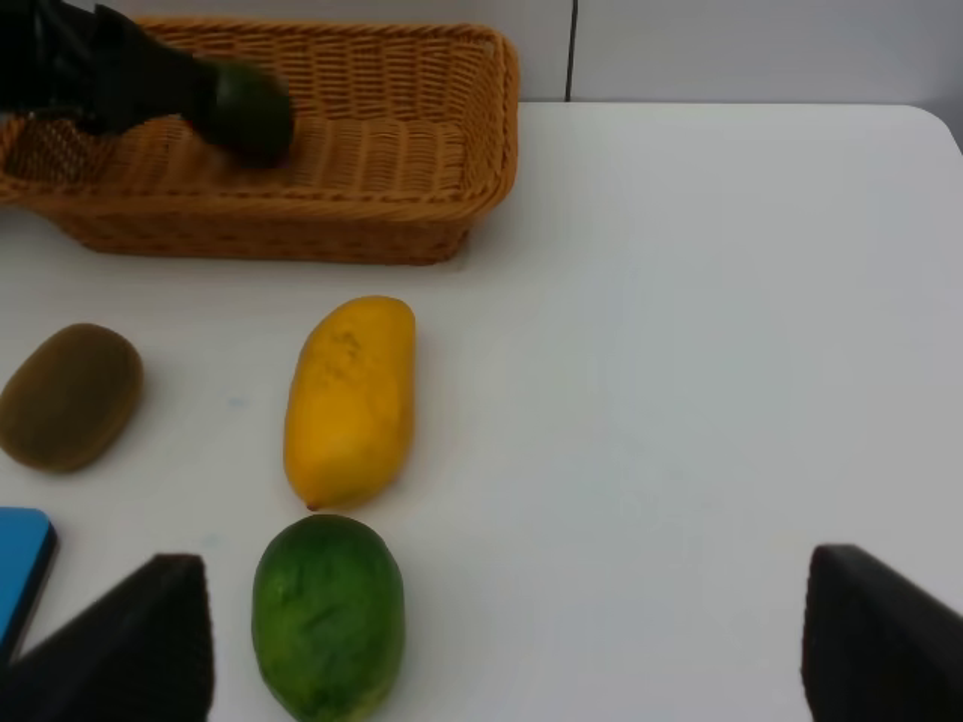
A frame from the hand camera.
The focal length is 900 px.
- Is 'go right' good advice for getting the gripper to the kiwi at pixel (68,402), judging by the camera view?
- No
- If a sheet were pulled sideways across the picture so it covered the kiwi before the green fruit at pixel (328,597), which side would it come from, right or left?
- Left
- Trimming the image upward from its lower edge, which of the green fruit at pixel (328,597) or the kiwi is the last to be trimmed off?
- The kiwi
